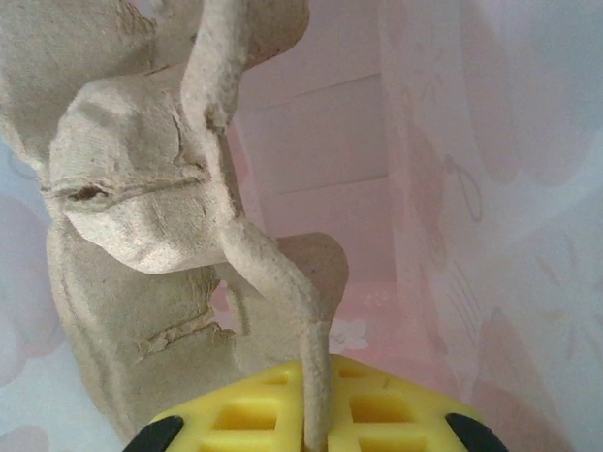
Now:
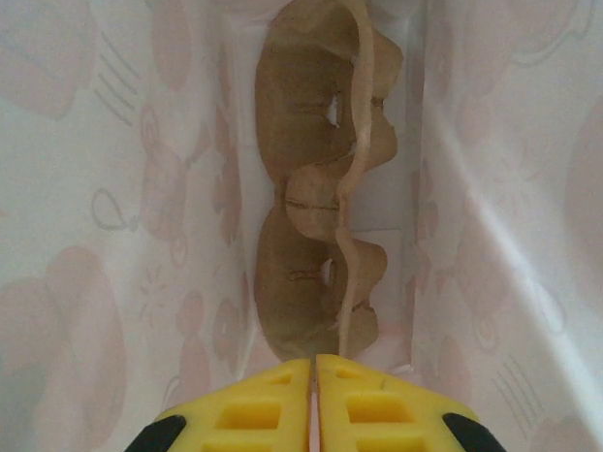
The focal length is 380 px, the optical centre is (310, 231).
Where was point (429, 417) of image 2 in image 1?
on the gripper
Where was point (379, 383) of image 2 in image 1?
on the gripper
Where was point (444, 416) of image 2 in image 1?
on the gripper
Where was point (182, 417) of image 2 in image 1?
on the gripper
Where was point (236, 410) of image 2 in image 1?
on the gripper
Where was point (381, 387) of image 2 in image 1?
on the gripper
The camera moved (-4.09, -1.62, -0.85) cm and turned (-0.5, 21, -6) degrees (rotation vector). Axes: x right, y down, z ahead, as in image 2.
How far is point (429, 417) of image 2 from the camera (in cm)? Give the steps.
Match in image 1: it moves with the camera, so can't triangulate
Depth by eye ≈ 6.2 cm
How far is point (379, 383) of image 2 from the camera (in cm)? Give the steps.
Match in image 1: it moves with the camera, so can't triangulate
Depth by eye ≈ 7.4 cm
